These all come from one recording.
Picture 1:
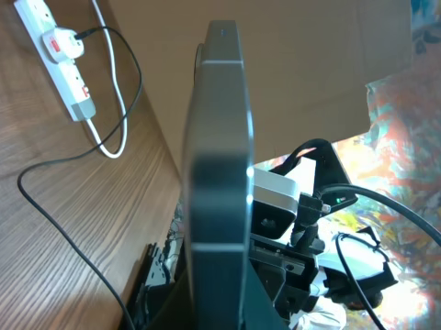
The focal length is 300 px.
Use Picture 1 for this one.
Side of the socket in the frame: left.
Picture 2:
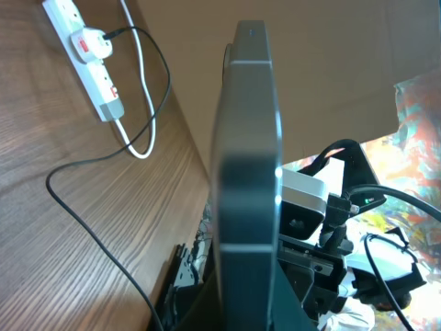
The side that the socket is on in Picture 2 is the left.
